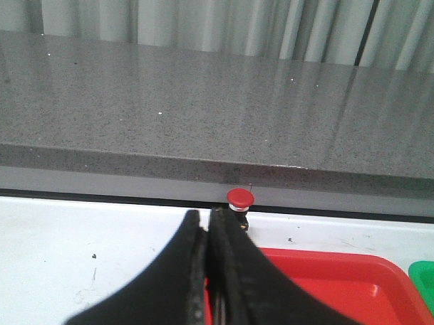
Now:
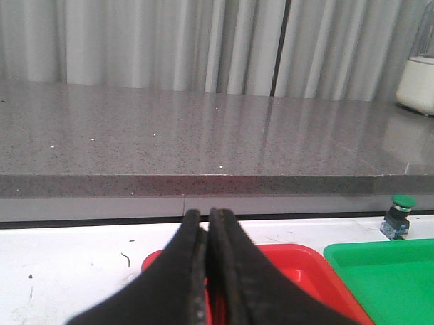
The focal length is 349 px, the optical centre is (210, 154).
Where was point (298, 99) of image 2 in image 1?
[387, 70]
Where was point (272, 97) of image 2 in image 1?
[356, 66]
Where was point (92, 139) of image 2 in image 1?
[159, 113]
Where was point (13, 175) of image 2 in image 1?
[82, 151]
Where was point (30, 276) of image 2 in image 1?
[94, 256]
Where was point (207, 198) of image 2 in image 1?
[277, 189]
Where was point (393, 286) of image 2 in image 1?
out of view
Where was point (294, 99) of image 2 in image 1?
[382, 71]
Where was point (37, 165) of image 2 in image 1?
[105, 141]
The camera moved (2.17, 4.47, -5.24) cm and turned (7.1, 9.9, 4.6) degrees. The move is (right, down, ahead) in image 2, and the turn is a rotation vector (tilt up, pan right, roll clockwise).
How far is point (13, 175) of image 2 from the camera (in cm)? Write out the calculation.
Match in image 1: (82, 151)
Lens distortion: small
Corrected for the turn = (82, 151) rotated by (-7.1, -9.9, -4.6) degrees = (9, 210)
Shift in y = 210 − 175 = 35 px
Pixels from centre = 210 − 154 = 56 px
Depth = (focal length × move down − pixels from centre × move ahead) ÷ shift = (349 × 4.47 − 56 × (-5.24)) ÷ 35 = (1560.03 − (-293.44)) ÷ 35 = 1853.47 ÷ 35 = 53.0 cm
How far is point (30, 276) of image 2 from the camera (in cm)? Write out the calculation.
Match in image 1: (94, 256)
Lens distortion: small
Corrected for the turn = (94, 256) rotated by (-7.1, -9.9, -4.6) degrees = (26, 328)
Shift in y = 328 − 276 = 52 px
Pixels from centre = 328 − 154 = 174 px
Depth = (focal length × move down − pixels from centre × move ahead) ÷ shift = (349 × 4.47 − 174 × (-5.24)) ÷ 52 = (1560.03 − (-911.76)) ÷ 52 = 2471.79 ÷ 52 = 47.5 cm
